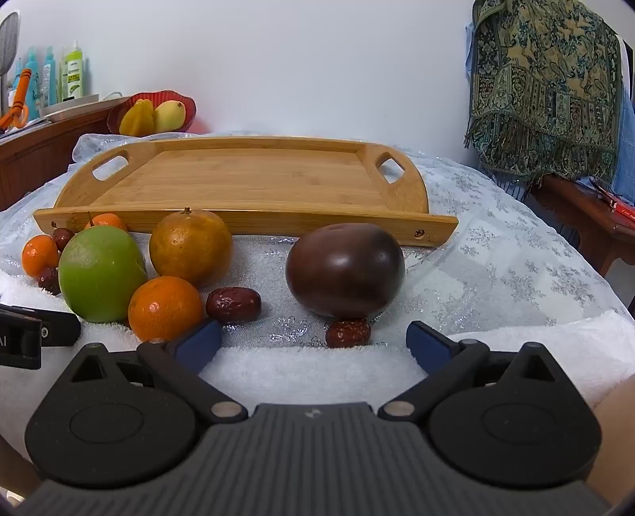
Input: Locate the patterned cloth seen at (545, 103) first; is the bamboo tray seen at (289, 187) on its left or right side in the image?
Output: Left
Input: Does the dark purple round fruit seen at (345, 271) span more than 8 cm in width?
Output: No
Input: The green apple seen at (102, 267) is the target. Which way does the bamboo tray seen at (289, 187) have to move in the image to reach it, right or left?
Output: Left
Input: If you start at the patterned cloth seen at (545, 103) and move toward the dark purple round fruit seen at (345, 271) in the picture, do you go down or up?
Output: Down
Input: The dark purple round fruit seen at (345, 271) is where the patterned cloth seen at (545, 103) has to end up. Which way does it move, left or right?
Output: Left
Input: If the dark purple round fruit seen at (345, 271) stays put, does the patterned cloth seen at (545, 103) need a nudge closer to the camera or farther from the camera to meet it?
Output: Closer
Input: Assuming the patterned cloth seen at (545, 103) stays put, should the green apple seen at (102, 267) be carried down or up in the picture to reach it?
Output: Up
